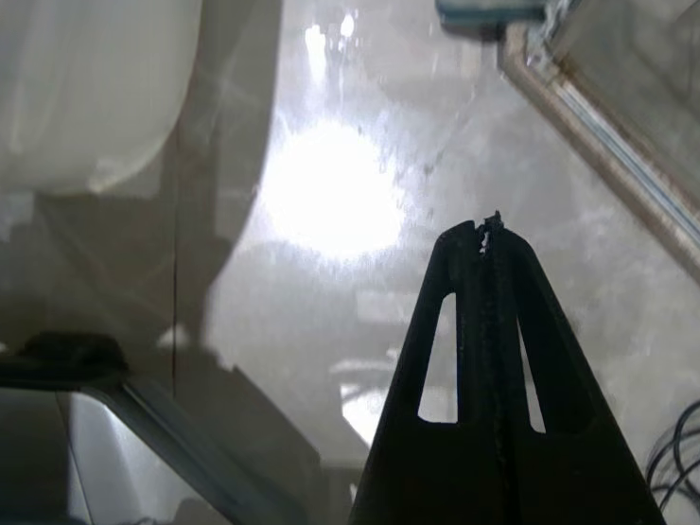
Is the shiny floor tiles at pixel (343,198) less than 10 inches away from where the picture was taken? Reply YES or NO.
NO.
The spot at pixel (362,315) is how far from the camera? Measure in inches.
24.7 inches.
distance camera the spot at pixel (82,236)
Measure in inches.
26.3 inches.
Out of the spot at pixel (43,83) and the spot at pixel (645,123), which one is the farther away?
The spot at pixel (645,123).
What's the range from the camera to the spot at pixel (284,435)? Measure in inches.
25.2 inches.
